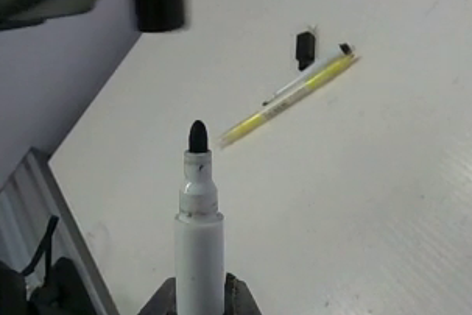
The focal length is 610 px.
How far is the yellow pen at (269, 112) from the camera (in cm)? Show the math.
True size ≈ 14.1 cm
Edges: (223, 147), (353, 50)
Size in pixels = √((353 − 223)² + (147 − 50)²) = 162 px
Depth = focal length × true size / size in pixels = 610 × 14.1 / 162 = 53.1 cm
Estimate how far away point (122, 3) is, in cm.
71.8
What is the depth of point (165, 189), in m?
0.591
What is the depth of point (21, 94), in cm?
73.0
